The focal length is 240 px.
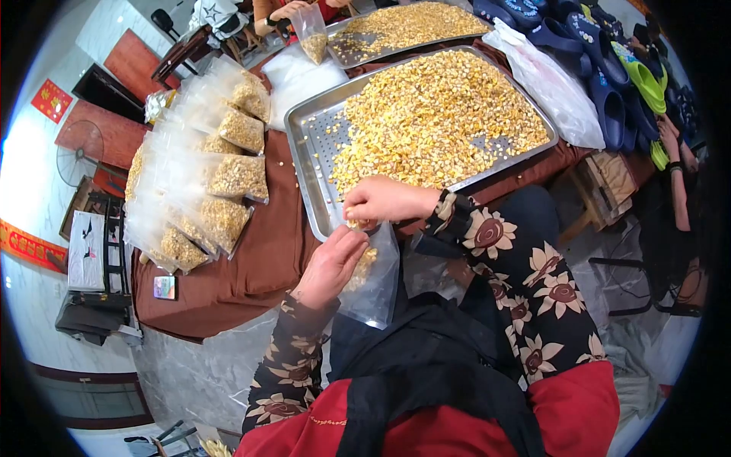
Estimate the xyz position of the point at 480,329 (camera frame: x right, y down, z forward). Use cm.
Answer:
(20.7, 18.5, 32.0)

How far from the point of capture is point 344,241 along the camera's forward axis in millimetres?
309

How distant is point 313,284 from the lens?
11.97 inches

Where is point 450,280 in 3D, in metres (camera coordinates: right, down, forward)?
(0.440, 0.295, 1.010)

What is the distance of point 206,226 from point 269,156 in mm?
250

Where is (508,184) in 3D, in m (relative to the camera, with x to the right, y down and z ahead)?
(0.309, -0.068, 0.402)

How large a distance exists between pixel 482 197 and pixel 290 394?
1.560 ft

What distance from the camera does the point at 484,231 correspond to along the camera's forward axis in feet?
0.820

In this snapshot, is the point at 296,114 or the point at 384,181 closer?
the point at 384,181

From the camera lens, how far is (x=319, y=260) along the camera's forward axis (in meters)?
0.307

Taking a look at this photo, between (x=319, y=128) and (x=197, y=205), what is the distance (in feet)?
1.236

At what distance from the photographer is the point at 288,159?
568mm

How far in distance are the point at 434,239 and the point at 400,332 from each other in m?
0.226

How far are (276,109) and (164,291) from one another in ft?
2.344

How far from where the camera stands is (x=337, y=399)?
0.235 m

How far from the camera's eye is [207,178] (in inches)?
19.60

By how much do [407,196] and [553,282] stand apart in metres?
0.221

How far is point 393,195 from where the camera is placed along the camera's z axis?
10.87 inches

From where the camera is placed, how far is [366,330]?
16.80 inches
